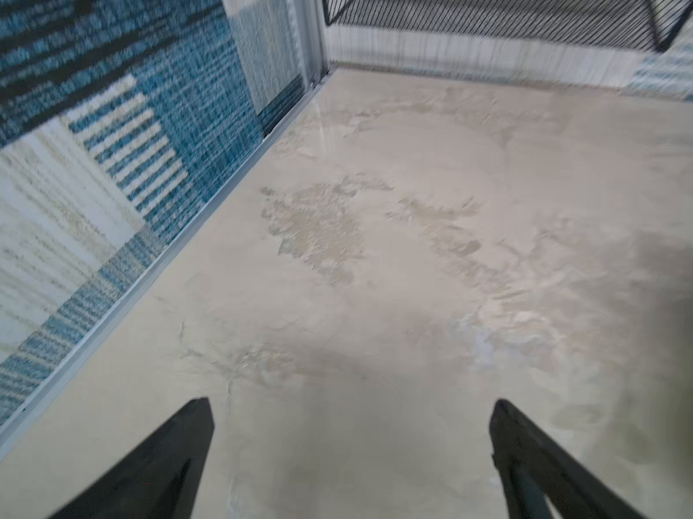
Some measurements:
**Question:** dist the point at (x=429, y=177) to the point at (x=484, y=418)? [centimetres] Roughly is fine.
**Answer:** approx 21 centimetres

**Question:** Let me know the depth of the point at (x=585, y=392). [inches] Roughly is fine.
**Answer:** That's 7 inches.

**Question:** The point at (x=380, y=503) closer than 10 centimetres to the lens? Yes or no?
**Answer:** no

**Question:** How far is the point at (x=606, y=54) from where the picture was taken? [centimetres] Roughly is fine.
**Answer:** Estimated at 35 centimetres.

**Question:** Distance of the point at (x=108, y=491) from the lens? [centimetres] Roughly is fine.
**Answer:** 6 centimetres from the camera.

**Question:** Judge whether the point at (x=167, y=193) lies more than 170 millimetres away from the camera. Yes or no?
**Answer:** yes

